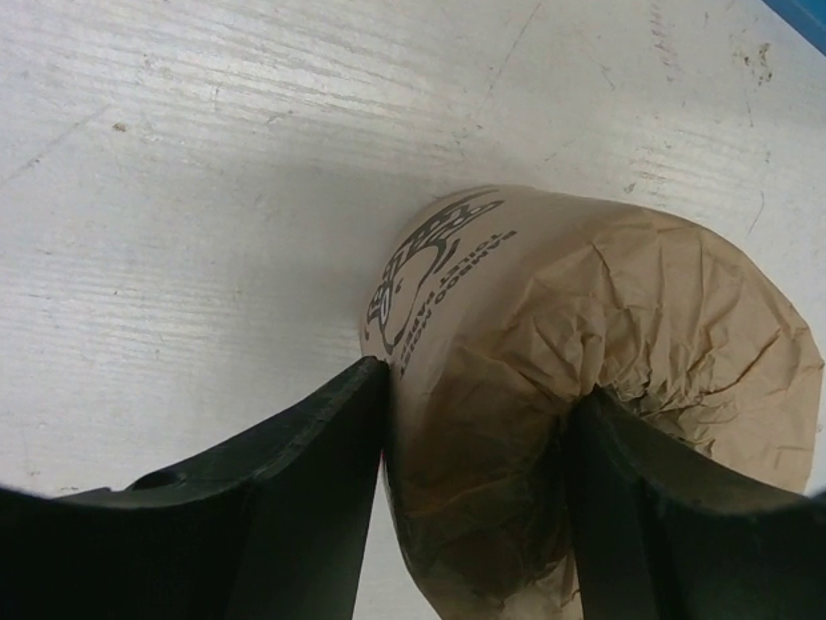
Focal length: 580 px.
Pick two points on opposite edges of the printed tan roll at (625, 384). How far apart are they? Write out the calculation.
True span ≈ 10.0 cm
Opposite edges: (393, 428), (817, 349)
Apparent span = √((817 − 393)² + (428 − 349)²) = 431 px
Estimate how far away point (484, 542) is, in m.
0.116
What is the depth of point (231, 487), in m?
0.068
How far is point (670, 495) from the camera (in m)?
0.065
